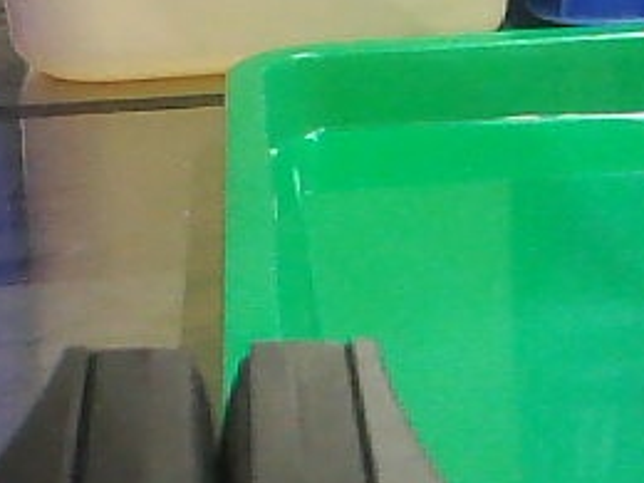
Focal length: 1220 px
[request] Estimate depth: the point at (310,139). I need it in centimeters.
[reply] Around 44.8 cm.
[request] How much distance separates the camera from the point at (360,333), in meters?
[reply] Estimated at 0.334 m.
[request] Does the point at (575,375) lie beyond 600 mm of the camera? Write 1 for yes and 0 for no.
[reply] 0
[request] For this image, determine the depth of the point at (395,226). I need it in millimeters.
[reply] Maybe 388 mm.
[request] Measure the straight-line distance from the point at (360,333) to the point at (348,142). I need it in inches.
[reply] 5.0 in
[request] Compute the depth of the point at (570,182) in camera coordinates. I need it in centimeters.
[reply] Approximately 41.2 cm.
